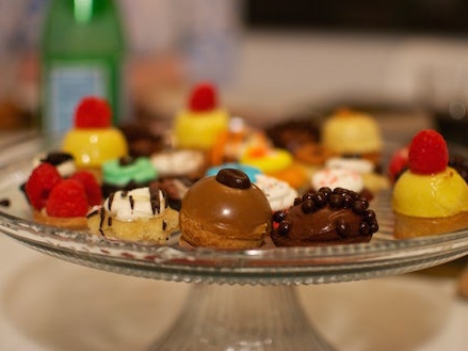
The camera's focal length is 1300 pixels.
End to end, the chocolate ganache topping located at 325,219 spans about 4.8 centimetres.
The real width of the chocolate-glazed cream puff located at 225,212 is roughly 4.3 centimetres.
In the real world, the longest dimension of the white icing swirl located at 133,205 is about 3.0 centimetres.
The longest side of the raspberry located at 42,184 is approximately 2.3 centimetres.
